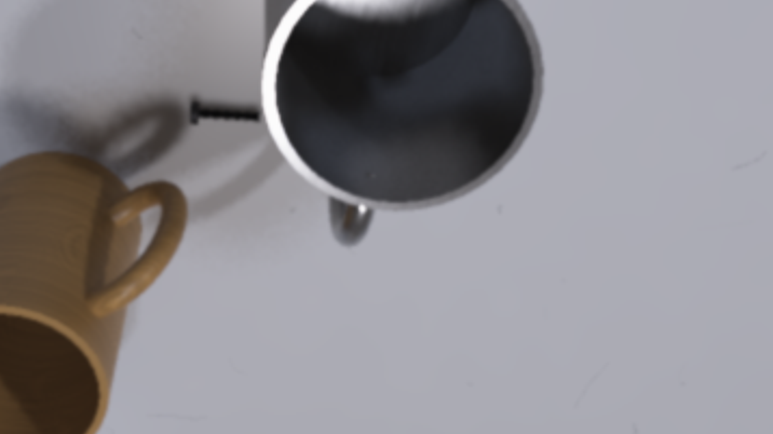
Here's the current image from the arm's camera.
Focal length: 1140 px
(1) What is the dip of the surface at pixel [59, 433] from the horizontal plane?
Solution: 90 deg
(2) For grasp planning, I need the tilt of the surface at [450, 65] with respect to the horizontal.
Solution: 90 deg
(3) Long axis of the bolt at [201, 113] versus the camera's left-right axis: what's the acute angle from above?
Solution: 6 deg
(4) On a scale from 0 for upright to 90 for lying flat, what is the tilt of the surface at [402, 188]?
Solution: 0 deg
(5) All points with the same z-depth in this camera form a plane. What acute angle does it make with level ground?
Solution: 30 deg
